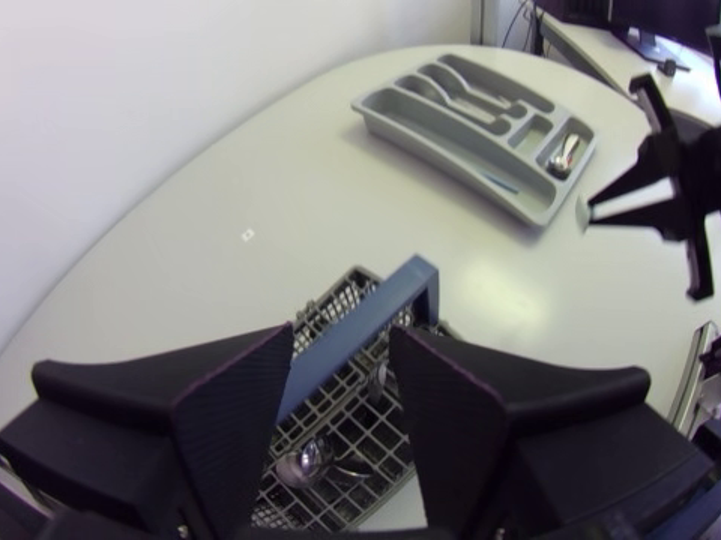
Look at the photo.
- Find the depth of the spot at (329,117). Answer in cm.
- 59.3 centimeters
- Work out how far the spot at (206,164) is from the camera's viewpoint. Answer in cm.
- 57.5 centimeters
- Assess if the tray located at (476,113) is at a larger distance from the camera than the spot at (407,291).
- yes
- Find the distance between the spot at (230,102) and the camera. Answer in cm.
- 59.5 centimeters
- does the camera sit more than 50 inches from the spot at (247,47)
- no
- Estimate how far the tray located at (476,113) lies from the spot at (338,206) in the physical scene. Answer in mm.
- 313 millimeters
